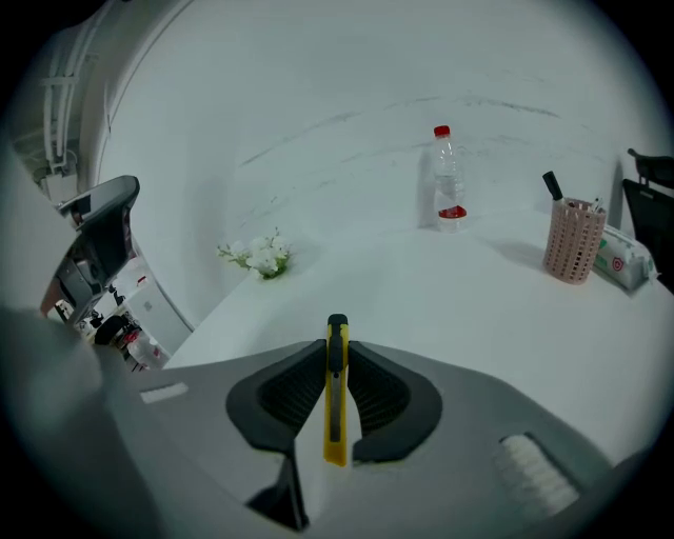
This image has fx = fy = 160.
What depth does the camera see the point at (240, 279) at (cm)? Around 59.1 centimeters.
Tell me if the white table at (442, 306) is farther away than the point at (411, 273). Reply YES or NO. NO.
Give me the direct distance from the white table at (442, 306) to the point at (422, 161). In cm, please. Close to 33.0 centimeters.
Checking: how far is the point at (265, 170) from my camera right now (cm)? The camera is 37.4 centimeters from the point at (265, 170).
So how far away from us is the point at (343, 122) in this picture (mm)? Maybe 293 millimeters.
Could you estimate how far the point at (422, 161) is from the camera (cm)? It's roughly 30.5 centimeters from the lens.
